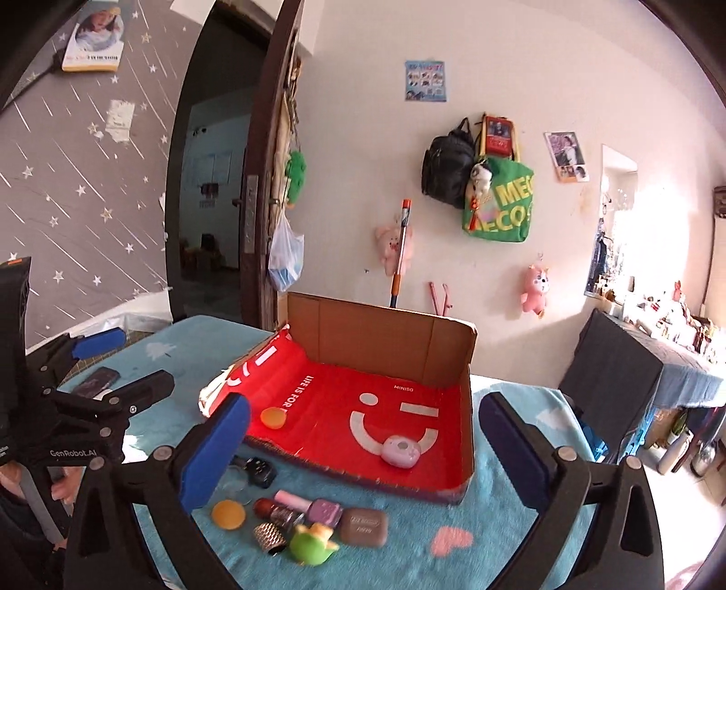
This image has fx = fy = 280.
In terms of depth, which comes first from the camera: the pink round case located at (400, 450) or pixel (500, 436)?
pixel (500, 436)
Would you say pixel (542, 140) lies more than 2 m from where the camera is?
nope
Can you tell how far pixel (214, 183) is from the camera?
3.600 m
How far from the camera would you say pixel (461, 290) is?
1.331 m
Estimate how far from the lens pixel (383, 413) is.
0.424 m
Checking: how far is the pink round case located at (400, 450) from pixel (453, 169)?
1.053 m
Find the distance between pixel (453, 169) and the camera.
0.976 m
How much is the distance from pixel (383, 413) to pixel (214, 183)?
4.578 m
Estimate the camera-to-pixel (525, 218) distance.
1.014 m
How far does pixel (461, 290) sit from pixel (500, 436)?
1.332 m
